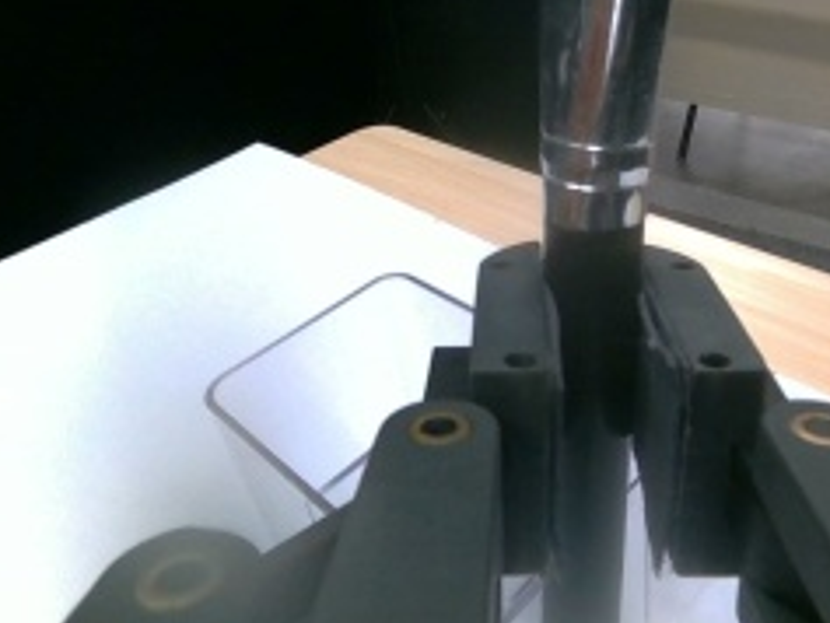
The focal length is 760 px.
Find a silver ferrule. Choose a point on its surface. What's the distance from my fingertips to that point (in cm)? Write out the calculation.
Where the fingertips would meet: at (577, 305), depth ≈ 11.2 cm
Silver ferrule: at (597, 85), depth ≈ 7.4 cm
Forward = object depth - fingertip depth = 7.4 - 11.2 = -3.8 cm
Right of the fingertips ≈ -0.1 cm
Down from the fingertips ≈ -2.4 cm
Total distance = sqrt(forward^2 + right^2 + down^2) = sqrt((-3.8)^2 + (-0.1)^2 + (-2.4)^2) = 4.5 cm
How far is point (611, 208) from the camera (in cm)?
7.8
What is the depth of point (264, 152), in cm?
51.9
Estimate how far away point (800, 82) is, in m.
1.355
